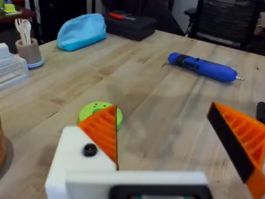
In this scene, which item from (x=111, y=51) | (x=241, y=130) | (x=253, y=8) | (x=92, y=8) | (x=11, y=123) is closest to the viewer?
(x=241, y=130)

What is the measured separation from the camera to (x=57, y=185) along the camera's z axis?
89 millimetres

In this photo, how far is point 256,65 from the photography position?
75.0 centimetres

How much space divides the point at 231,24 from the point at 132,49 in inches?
46.61

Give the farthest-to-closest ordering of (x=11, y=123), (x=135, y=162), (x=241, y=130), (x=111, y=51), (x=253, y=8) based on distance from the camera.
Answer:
(x=253, y=8) → (x=111, y=51) → (x=11, y=123) → (x=135, y=162) → (x=241, y=130)

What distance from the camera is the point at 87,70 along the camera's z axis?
0.584 meters

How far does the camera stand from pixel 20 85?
48.6 cm

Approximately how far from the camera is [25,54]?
0.533 meters

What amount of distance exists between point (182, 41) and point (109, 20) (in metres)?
0.322

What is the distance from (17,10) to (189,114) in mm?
1473

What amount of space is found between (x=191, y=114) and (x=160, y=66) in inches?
9.41

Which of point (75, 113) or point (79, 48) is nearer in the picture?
point (75, 113)

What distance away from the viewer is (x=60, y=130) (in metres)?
0.383

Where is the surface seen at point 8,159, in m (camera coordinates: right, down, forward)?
(-0.206, 0.098, 0.315)

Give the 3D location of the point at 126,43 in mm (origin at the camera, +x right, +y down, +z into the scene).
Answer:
(-24, -222, 802)

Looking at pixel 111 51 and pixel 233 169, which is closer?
pixel 233 169

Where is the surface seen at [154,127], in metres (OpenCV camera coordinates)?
(0.045, 0.058, 0.424)

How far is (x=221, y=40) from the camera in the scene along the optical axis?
1691 mm

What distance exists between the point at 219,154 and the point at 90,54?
19.34 inches

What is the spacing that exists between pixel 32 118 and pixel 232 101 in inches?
18.94

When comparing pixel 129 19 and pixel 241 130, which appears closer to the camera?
pixel 241 130

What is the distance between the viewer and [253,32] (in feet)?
5.075

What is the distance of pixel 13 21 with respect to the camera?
131.3 cm
